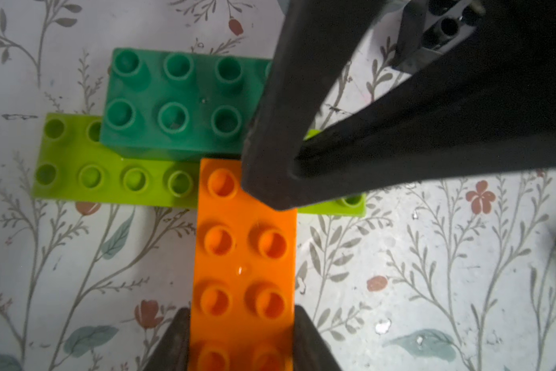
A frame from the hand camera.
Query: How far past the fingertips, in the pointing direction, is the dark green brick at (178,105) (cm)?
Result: That'd be 2.4 centimetres.
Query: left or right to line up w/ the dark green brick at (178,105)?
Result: It's left for the dark green brick at (178,105).
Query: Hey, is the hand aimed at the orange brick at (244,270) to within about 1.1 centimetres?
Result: no
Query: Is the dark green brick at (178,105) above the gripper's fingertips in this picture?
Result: Yes.
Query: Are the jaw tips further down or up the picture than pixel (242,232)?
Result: The jaw tips are further down in the picture.
